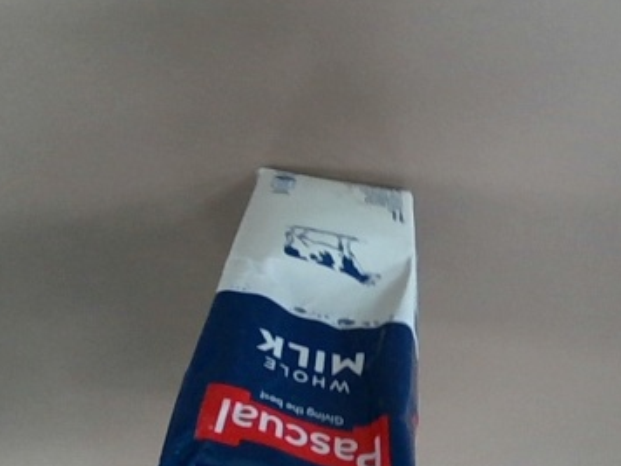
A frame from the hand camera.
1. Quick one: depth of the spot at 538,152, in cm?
Roughly 31.8 cm from the viewpoint.
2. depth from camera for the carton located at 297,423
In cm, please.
The depth is 18.9 cm.
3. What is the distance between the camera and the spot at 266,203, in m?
The depth is 0.295 m.
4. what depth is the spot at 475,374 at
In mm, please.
Around 375 mm.
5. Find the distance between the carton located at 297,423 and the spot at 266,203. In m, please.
Close to 0.127 m.
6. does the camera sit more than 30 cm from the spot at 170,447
No.
